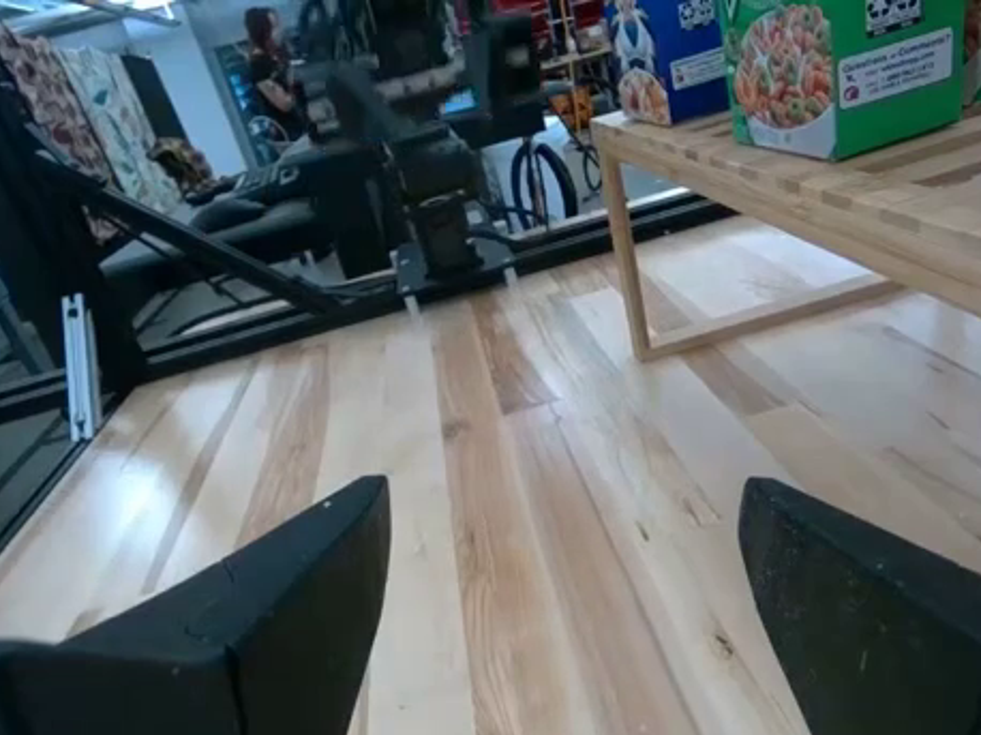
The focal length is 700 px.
Q: Is the green cereal box at x=842, y=65 on the gripper's right or left side?
A. left B. right
A: B.
Q: What is the depth value of the green cereal box at x=842, y=65?
A. 0.383 m B. 0.202 m C. 0.726 m D. 1.374 m
A: B.
